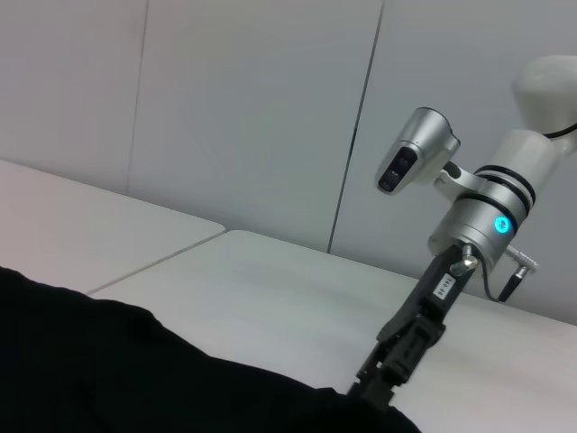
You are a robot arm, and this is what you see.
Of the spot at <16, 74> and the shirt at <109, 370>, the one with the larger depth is the spot at <16, 74>.
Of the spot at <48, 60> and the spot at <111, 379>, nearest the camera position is the spot at <111, 379>.
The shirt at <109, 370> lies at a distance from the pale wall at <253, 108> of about 54.3 cm.
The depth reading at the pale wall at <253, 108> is 87.6 cm.
